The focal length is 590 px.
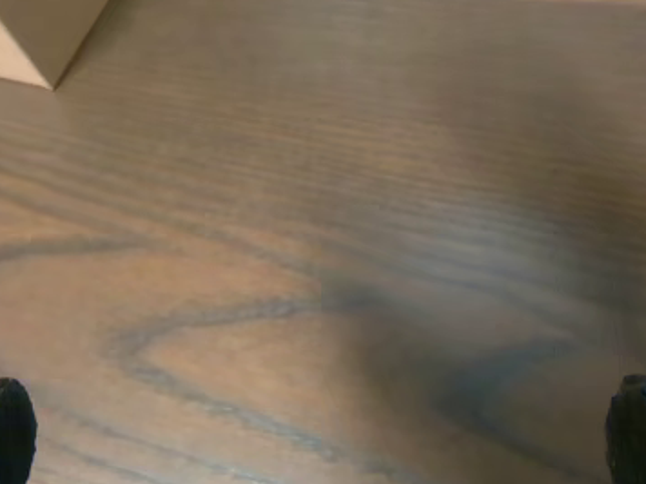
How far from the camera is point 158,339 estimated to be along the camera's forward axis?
0.818 feet

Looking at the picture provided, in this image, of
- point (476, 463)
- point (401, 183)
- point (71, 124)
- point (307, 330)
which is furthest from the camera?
point (71, 124)

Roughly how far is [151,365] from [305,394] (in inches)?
2.57

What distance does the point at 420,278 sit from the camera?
25.2 centimetres

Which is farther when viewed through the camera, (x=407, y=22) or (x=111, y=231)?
(x=407, y=22)

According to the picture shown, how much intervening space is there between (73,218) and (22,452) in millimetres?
199

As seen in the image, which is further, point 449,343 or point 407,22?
point 407,22

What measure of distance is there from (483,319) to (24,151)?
0.772 ft

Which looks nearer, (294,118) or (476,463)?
(476,463)

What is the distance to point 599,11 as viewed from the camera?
0.992 feet

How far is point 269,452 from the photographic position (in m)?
0.229

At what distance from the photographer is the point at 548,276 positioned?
0.815 ft

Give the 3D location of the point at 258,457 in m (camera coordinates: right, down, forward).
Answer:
(-0.025, 0.082, 0.228)

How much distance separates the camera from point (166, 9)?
0.325m

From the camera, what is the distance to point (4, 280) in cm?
26.5

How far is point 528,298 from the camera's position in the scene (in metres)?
0.245

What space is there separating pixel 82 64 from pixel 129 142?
0.205ft

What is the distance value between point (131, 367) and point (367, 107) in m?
0.161

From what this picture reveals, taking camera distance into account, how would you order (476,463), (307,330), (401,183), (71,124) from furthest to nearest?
(71,124)
(401,183)
(307,330)
(476,463)

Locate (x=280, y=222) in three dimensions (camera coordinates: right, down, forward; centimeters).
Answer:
(-1.9, -0.9, 26.7)

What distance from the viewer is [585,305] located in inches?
9.54

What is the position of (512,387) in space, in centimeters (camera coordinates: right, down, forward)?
(7.3, 5.6, 23.2)

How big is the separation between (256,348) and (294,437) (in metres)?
0.038
